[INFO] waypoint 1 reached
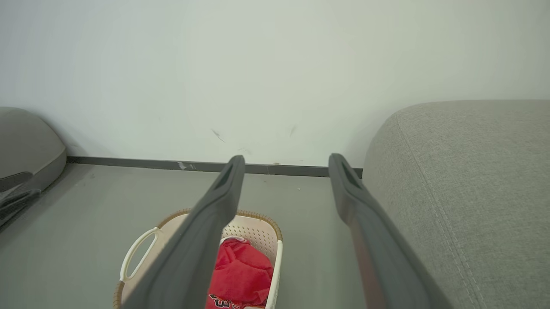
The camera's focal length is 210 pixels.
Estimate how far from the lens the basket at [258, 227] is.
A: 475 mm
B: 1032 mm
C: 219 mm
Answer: A
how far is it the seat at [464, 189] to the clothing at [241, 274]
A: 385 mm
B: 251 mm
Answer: A
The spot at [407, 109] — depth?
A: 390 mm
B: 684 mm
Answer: A
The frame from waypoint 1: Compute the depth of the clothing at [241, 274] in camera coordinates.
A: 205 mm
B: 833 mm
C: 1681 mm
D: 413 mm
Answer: D
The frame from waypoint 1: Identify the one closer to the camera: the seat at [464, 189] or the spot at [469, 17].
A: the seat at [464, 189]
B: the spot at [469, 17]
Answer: A
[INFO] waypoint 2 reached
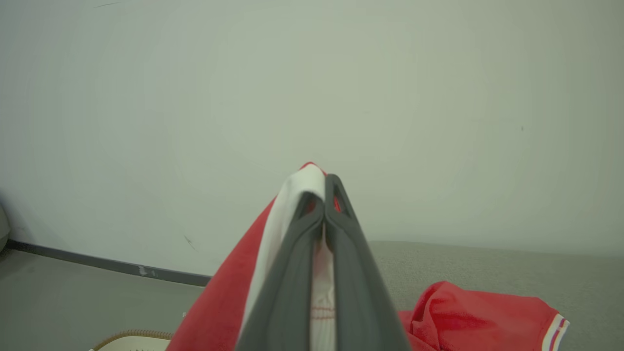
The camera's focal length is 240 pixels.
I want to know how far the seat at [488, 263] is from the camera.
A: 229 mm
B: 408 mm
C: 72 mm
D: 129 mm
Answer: B
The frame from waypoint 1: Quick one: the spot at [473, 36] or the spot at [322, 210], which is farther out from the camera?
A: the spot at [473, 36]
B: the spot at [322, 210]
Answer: B
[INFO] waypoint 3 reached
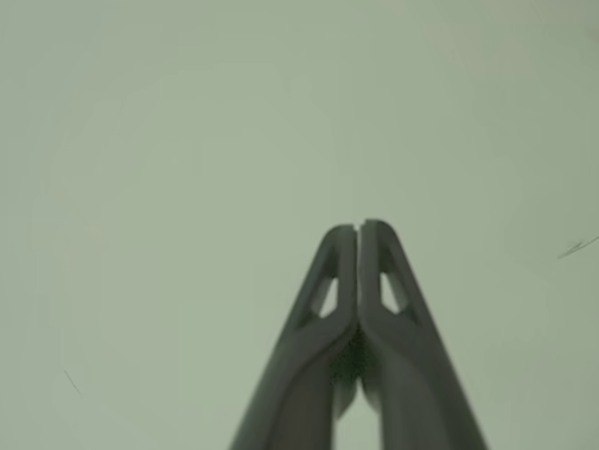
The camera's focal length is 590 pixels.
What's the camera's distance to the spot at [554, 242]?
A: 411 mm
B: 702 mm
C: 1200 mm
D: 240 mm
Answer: B
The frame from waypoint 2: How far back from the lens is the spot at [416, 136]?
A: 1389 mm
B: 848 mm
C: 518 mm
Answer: C
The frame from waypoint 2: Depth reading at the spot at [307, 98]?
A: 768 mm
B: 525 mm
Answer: B
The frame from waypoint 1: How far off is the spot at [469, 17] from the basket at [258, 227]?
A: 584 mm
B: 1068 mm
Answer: A
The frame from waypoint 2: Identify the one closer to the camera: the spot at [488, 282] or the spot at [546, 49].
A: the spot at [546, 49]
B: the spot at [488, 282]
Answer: B
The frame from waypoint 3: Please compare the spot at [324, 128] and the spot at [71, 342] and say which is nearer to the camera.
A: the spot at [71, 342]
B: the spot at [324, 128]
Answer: B
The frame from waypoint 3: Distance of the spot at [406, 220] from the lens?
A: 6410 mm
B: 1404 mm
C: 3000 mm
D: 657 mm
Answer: D
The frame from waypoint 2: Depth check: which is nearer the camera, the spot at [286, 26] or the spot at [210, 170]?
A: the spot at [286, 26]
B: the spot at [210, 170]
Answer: A
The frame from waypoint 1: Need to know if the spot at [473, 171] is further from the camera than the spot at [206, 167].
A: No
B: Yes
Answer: A
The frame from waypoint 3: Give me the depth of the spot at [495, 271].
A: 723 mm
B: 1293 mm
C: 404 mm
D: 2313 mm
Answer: A
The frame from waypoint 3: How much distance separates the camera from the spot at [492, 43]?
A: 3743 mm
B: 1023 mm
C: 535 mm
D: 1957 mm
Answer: C
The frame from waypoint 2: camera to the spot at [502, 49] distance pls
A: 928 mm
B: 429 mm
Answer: B
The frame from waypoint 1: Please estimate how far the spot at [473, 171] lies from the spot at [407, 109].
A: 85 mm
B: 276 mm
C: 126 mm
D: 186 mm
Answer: D
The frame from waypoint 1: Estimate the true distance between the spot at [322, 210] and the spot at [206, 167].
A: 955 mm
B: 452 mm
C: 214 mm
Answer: B
